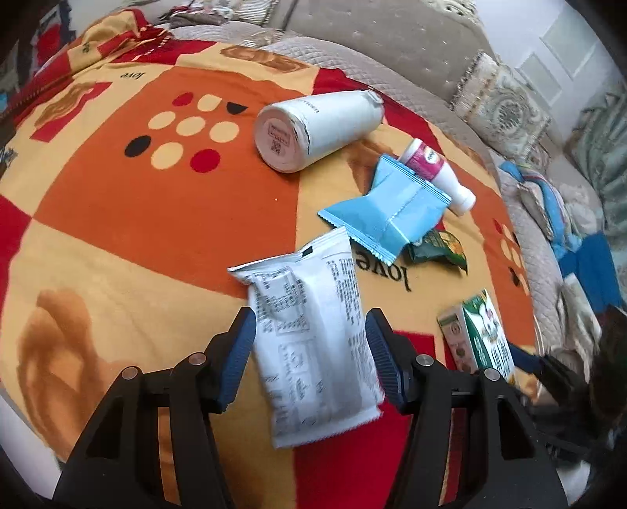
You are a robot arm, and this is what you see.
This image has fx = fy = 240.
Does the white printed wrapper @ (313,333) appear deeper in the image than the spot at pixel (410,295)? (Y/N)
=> N
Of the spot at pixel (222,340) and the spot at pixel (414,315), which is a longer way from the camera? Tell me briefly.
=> The spot at pixel (414,315) is farther.
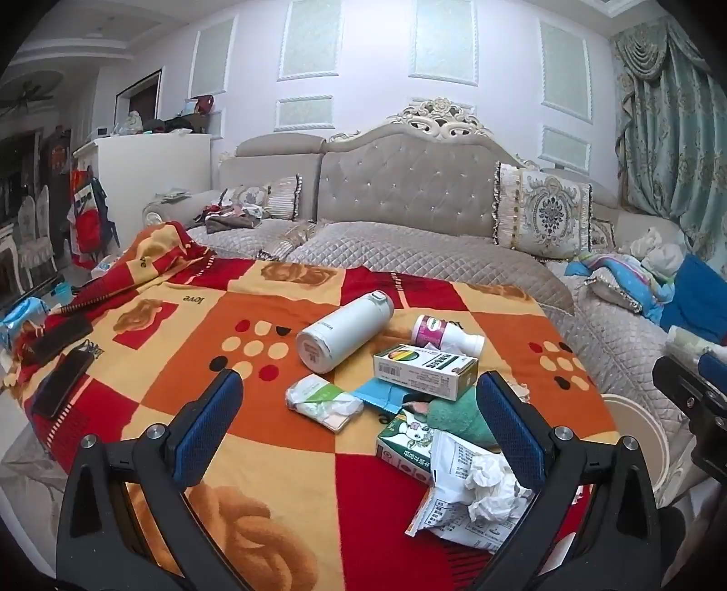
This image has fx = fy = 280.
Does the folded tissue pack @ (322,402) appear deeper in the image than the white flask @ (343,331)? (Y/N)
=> N
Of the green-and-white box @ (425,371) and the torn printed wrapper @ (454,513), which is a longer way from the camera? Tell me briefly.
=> The green-and-white box is farther.
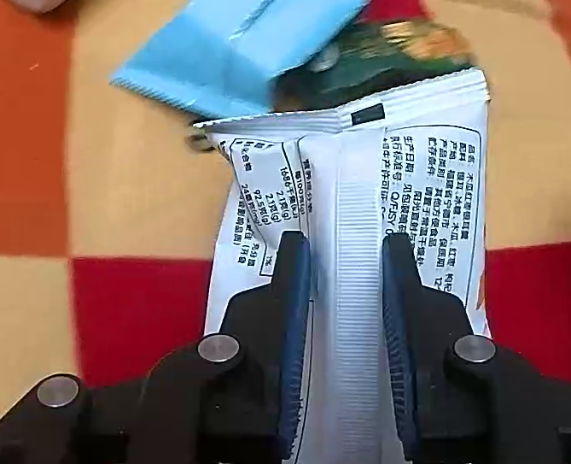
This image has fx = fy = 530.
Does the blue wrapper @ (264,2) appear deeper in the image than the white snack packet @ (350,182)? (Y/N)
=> Y
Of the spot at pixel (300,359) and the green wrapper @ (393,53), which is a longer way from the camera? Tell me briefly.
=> The green wrapper @ (393,53) is farther.
